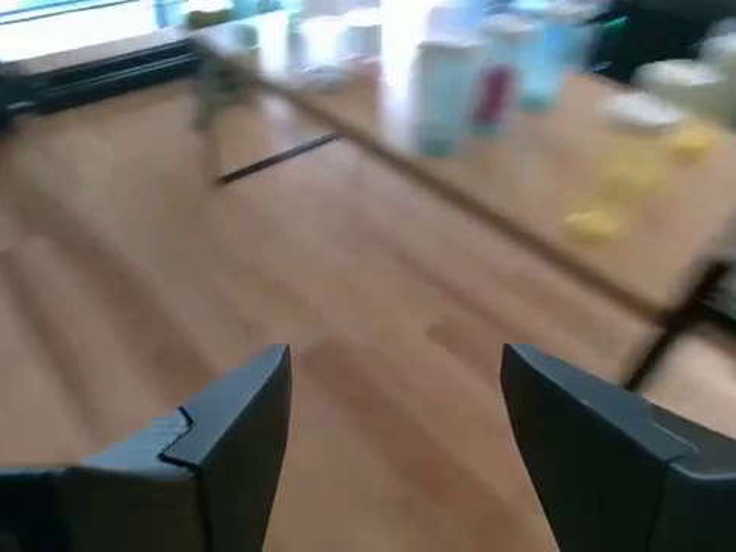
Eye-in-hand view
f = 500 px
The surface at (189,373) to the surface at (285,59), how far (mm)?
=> 239
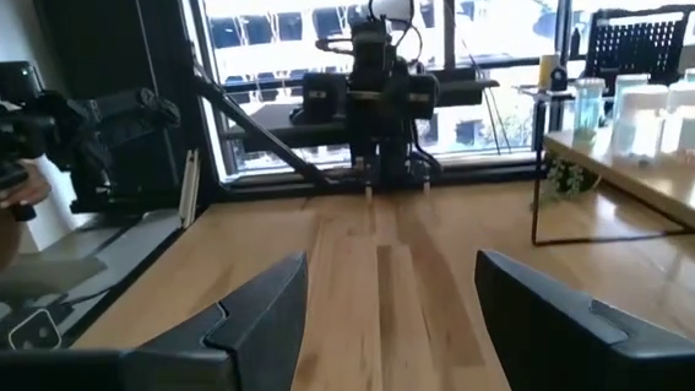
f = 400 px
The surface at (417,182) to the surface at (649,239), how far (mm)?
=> 362
